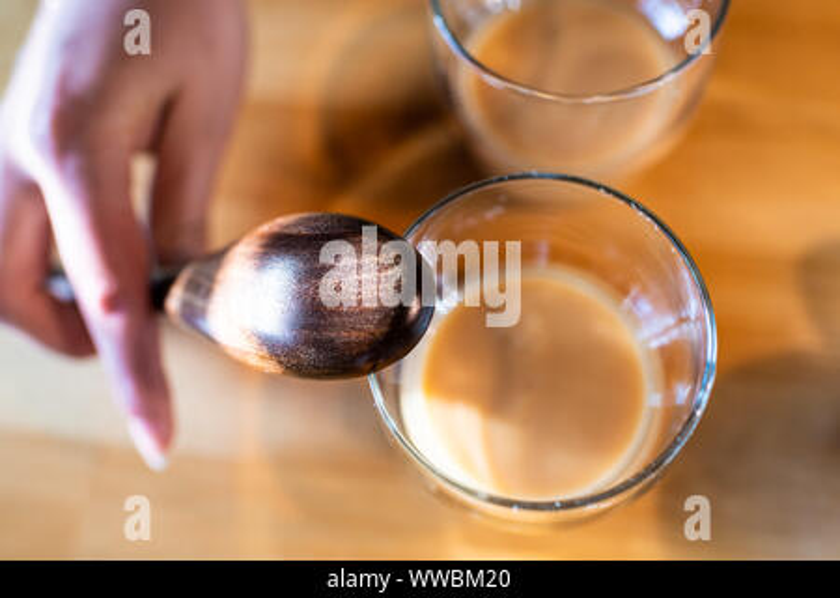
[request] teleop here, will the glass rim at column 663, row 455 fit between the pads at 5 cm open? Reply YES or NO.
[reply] NO
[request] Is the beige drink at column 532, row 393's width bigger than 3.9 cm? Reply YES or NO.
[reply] YES
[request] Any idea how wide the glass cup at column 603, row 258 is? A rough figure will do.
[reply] Around 9 cm
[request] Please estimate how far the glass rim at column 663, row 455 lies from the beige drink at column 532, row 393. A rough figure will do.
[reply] Around 6 cm
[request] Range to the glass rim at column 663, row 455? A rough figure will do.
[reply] Around 33 cm
